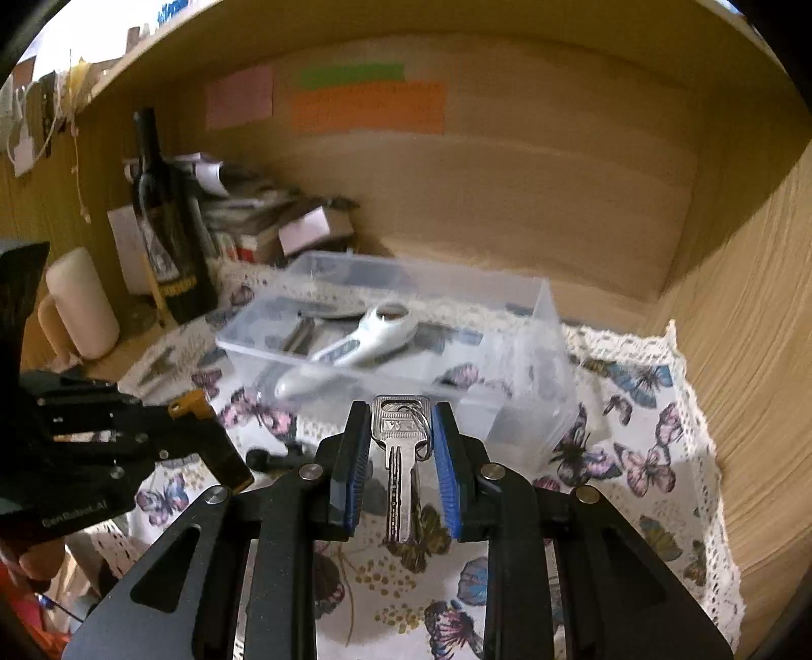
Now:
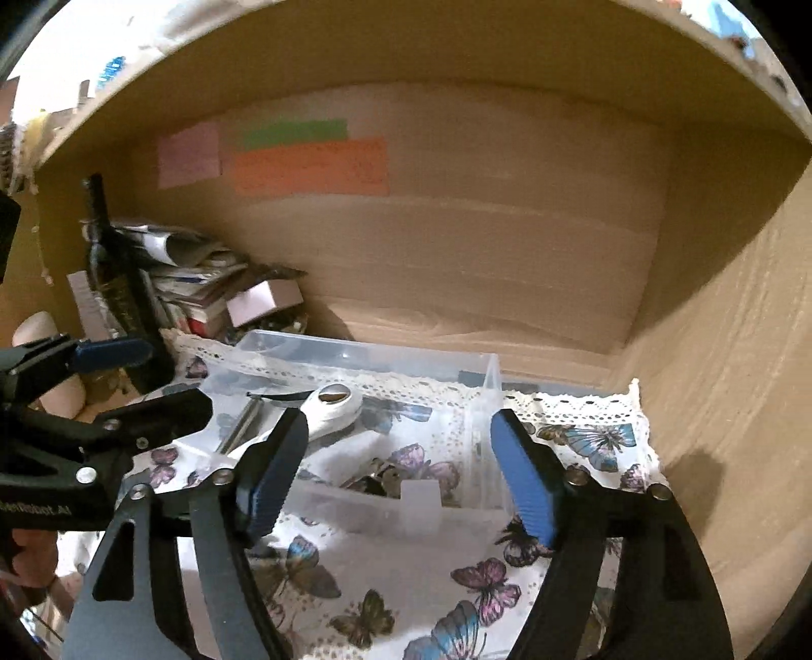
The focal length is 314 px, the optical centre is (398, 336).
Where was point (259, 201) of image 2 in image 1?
[313, 138]
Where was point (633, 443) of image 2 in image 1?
[670, 383]
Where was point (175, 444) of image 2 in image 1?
[219, 366]
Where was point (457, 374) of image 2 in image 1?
[505, 306]
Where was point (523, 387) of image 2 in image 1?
[568, 321]
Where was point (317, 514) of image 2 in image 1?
hidden
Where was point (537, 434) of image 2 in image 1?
[581, 365]
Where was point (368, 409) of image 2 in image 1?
[421, 332]
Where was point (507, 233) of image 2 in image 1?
[555, 174]
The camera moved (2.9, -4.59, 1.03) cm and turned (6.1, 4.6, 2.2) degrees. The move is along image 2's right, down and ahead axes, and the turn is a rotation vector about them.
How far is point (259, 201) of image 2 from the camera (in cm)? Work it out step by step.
Same point in image 1: (313, 138)
Lens distortion: too large to triangulate
Depth: about 34.8 cm
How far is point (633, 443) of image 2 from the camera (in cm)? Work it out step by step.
Same point in image 1: (670, 383)
Lens distortion: too large to triangulate
Depth: about 24.6 cm
